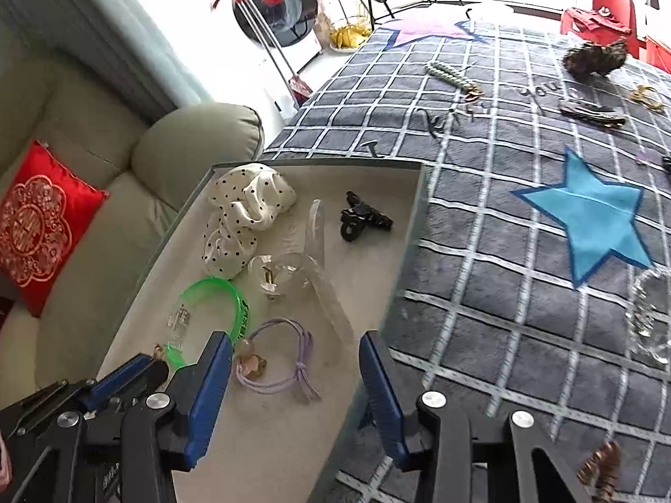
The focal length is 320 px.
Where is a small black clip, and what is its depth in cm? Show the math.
Position in the image: (362, 219)
Edge pixels: (347, 241), (372, 206)
Size in pixels = sqrt((372 - 347)**2 + (241 - 206)**2) = 43 px
Actual size ~ 3.1 cm
Depth = focal length * actual size / size in pixels = 320 * 3.1 / 43 = 23.1 cm
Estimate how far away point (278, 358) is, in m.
0.200
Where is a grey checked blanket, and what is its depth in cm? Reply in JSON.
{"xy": [484, 227], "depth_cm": 19.0}
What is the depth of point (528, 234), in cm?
17.2
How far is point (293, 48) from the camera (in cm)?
153.3
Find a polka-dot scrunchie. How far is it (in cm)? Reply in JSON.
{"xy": [246, 212], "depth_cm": 22.5}
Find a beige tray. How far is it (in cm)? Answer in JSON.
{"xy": [251, 476], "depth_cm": 16.4}
